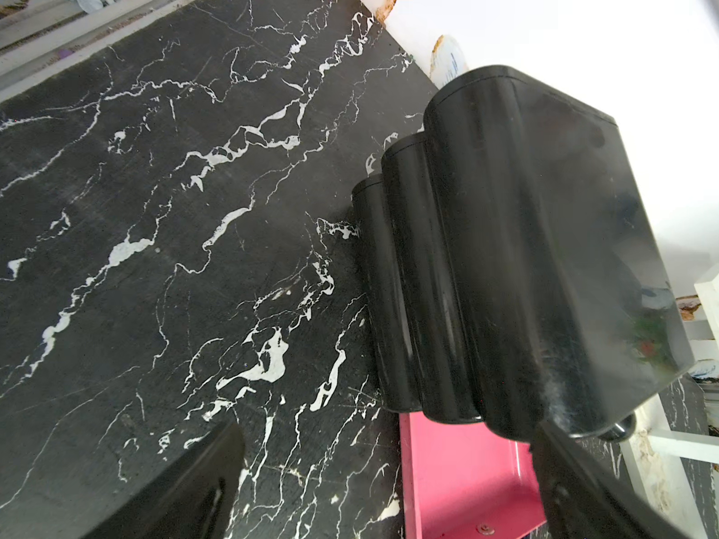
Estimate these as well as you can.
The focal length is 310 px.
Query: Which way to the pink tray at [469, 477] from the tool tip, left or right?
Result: Looks like right.
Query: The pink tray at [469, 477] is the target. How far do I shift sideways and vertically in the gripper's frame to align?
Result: The gripper should go 79 millimetres to the right and 223 millimetres down.
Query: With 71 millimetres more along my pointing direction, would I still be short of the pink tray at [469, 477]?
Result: Yes
